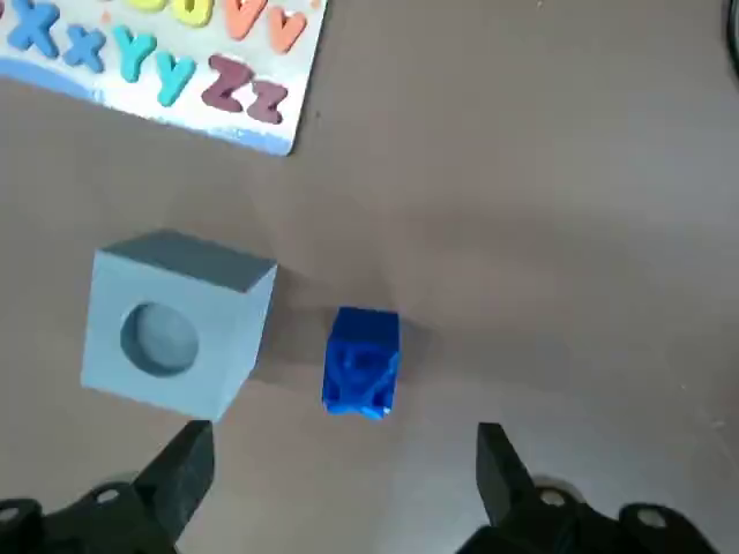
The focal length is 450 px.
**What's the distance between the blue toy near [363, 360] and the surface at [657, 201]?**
approx. 23.2 centimetres

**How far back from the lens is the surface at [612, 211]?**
approx. 31.3 centimetres

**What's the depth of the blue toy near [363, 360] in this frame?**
approx. 27.5 centimetres

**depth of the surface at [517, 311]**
approx. 33.5 centimetres

